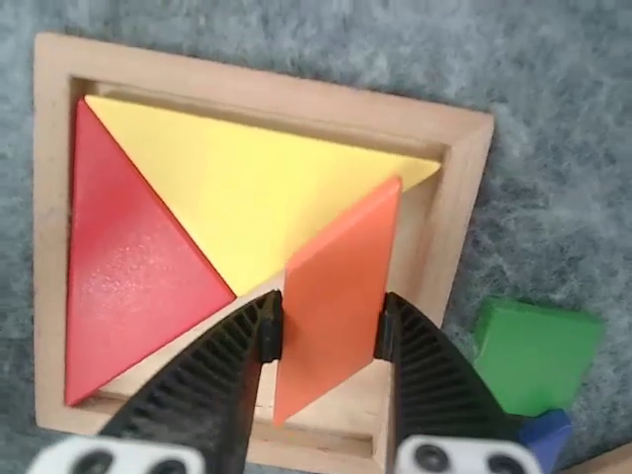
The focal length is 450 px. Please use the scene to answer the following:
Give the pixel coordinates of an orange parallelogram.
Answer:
(336, 296)

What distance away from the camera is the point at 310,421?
6.14 inches

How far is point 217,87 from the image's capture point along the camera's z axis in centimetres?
12.1

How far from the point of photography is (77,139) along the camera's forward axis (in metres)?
0.129

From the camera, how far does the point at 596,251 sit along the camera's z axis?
0.450 ft

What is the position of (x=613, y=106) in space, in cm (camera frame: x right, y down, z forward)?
(8.5, -3.5, 12.6)

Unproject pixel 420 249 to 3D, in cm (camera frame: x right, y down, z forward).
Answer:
(3.3, 0.5, 13.5)

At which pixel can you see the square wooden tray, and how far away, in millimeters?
(258, 86), 121 millimeters

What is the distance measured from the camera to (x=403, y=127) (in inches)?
4.76

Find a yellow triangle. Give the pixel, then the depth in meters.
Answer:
(246,177), 0.129 meters

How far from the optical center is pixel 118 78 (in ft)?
0.401

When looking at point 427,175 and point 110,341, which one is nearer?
point 427,175

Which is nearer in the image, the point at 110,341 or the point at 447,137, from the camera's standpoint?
the point at 447,137

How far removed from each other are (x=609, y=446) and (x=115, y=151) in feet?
0.618

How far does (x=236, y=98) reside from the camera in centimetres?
12.2

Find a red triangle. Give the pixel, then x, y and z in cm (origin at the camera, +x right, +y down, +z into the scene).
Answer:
(123,257), at (-5.7, 0.8, 13.8)

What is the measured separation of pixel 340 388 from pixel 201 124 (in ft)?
0.315

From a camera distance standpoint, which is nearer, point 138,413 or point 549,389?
point 138,413

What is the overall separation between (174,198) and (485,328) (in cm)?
10.2

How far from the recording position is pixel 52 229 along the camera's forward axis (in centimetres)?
13.6

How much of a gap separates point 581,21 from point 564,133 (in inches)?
1.18
